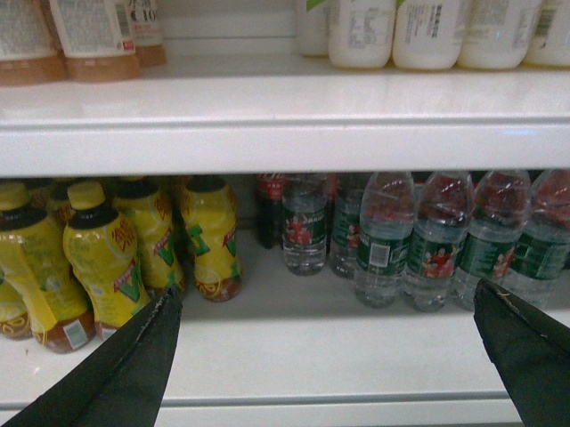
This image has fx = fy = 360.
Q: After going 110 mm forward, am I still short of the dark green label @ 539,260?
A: Yes
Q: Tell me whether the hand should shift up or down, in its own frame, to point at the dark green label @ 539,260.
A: Down
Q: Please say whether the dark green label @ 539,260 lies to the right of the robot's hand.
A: Yes
